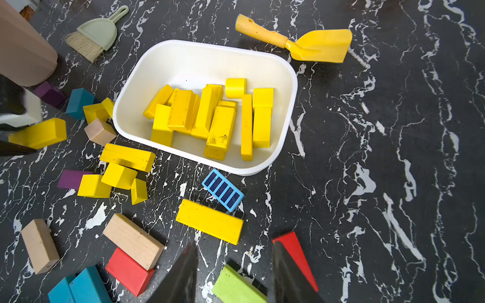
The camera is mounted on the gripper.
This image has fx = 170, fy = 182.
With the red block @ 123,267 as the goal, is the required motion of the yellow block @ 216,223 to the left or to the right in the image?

Left

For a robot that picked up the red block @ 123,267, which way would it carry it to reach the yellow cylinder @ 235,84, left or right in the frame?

Right

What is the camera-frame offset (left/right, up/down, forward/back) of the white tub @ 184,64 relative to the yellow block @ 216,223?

Left: 2.5 inches, up: 9.1 inches, forward: 2.8 inches

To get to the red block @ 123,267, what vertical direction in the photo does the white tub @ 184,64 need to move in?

Down

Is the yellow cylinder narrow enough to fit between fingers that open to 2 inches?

Yes

